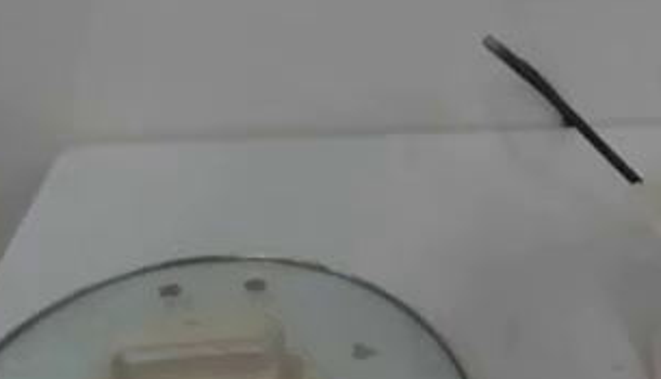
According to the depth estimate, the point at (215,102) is 61.2 cm from the camera.
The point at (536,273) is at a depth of 46.7 cm.
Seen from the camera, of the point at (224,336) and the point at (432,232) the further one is the point at (432,232).
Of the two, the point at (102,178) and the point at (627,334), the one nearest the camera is the point at (627,334).
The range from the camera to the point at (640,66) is 62.4 cm.
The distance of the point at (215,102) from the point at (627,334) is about 37.1 cm.
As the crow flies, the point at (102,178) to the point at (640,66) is 46.0 cm.
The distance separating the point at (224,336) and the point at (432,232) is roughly 21.8 cm.
